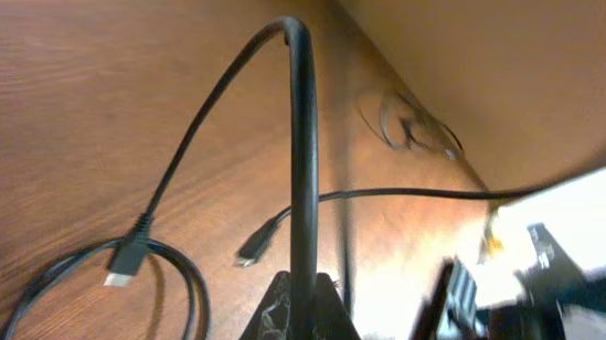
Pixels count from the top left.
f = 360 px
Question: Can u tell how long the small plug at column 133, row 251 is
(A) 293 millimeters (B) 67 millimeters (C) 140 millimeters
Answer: B

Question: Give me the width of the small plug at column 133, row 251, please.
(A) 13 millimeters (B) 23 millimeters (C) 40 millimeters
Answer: B

